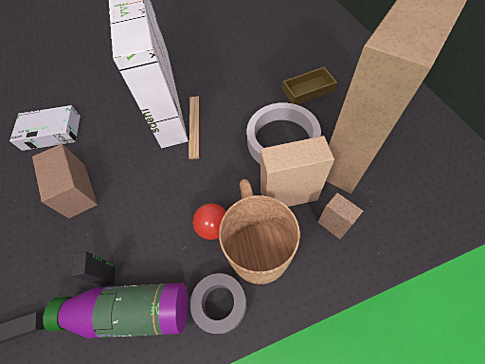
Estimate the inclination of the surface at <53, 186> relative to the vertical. 90°.
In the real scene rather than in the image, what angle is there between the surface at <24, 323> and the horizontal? 0°.
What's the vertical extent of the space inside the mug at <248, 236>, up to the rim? 6.8 centimeters.
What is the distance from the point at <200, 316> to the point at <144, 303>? 5.4 centimeters.
